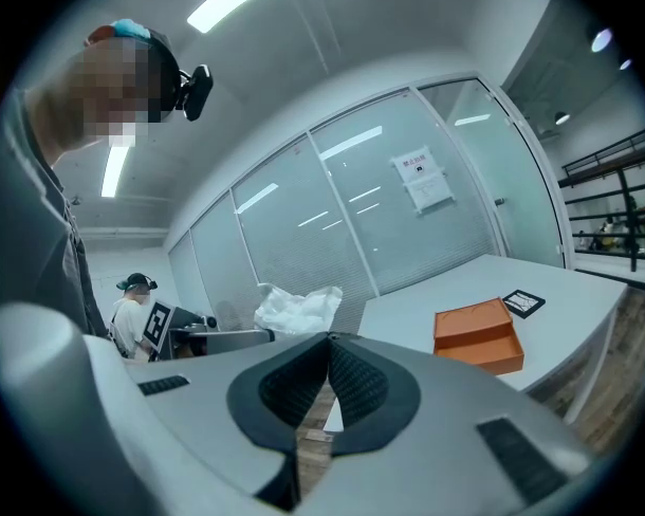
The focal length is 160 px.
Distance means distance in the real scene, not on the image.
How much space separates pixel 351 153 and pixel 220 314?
8.051 ft

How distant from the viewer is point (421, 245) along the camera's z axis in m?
1.09

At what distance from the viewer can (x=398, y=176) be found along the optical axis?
1.09 metres

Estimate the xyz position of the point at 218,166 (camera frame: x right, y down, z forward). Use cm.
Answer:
(-140.3, -121.0, 172.5)

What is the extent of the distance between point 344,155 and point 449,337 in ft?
4.65

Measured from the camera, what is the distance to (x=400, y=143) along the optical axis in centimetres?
104.6

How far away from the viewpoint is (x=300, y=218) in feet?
4.56

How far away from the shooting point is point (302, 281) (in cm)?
143.4

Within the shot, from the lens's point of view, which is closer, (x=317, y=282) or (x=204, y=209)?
(x=317, y=282)

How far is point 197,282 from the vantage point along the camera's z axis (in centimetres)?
206.3

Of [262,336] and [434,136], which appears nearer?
[262,336]

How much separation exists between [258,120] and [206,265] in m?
2.01

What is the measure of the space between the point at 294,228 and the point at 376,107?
1383mm

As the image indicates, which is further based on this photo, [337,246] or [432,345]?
[337,246]

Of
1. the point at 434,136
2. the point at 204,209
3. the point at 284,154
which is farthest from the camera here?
the point at 204,209

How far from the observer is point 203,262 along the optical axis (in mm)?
1952

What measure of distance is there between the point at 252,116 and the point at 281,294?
93.76 inches

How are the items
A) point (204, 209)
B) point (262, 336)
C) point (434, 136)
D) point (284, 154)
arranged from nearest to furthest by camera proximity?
point (262, 336)
point (434, 136)
point (284, 154)
point (204, 209)

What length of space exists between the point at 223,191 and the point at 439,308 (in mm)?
2314

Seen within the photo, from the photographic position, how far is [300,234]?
1400 mm

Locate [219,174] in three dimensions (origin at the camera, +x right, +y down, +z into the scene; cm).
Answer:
(-135.6, -107.3, 172.3)

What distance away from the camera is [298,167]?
1356 mm

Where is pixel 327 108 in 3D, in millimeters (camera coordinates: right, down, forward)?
(38, -1473, 1203)
